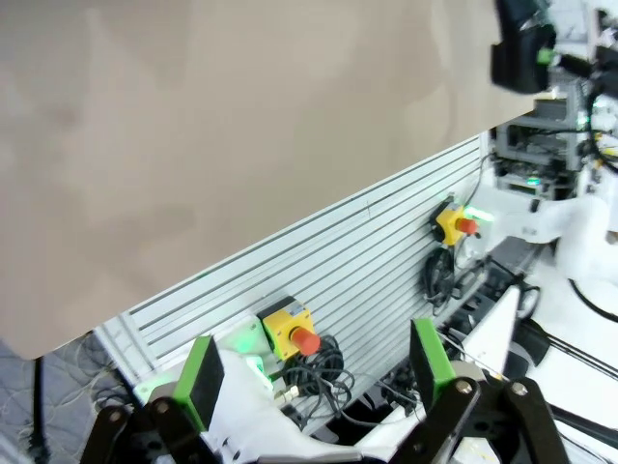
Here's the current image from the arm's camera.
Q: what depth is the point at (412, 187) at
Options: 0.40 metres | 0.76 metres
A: 0.76 metres
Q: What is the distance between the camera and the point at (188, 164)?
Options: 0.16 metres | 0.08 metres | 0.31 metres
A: 0.31 metres
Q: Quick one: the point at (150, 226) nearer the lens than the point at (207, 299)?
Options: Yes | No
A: Yes
